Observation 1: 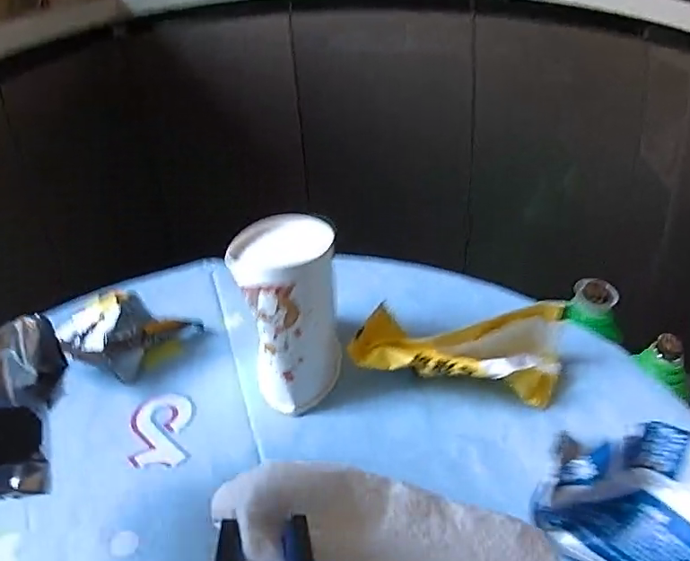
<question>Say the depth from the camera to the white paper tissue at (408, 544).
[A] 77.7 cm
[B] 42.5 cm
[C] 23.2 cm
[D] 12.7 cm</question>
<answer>D</answer>
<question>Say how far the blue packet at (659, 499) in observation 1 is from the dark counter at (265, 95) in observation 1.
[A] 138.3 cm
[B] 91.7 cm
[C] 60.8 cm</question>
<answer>B</answer>
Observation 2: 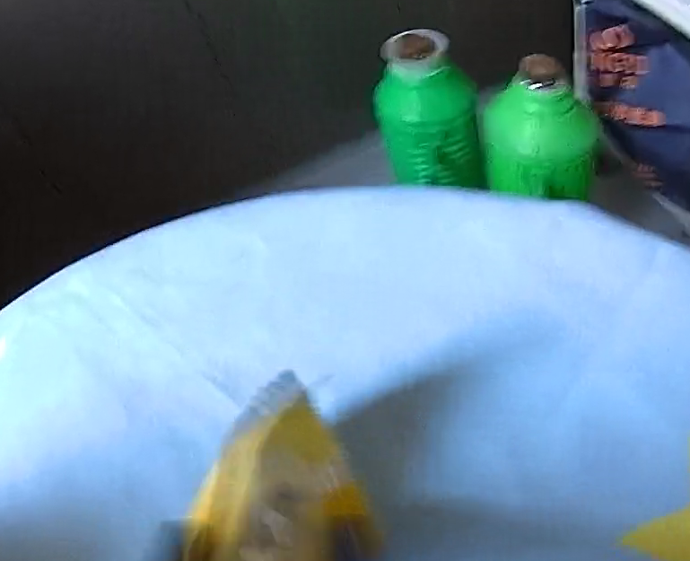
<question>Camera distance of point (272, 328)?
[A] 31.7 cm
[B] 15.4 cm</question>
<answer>B</answer>
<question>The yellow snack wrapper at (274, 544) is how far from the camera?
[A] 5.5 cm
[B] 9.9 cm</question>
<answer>B</answer>
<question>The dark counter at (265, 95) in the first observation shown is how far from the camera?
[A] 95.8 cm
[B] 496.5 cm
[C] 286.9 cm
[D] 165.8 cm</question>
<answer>A</answer>
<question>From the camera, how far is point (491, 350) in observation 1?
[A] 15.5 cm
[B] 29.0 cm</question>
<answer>B</answer>
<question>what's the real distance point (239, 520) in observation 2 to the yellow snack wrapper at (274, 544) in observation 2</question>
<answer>0.9 cm</answer>
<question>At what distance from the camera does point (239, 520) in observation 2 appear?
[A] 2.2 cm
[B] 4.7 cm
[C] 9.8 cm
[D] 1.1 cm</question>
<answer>C</answer>
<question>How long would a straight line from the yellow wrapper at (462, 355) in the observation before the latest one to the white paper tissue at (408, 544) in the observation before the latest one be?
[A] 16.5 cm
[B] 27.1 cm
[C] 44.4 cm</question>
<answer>A</answer>
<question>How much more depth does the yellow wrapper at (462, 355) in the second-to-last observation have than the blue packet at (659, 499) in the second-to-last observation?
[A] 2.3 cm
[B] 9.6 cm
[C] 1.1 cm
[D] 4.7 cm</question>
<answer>B</answer>
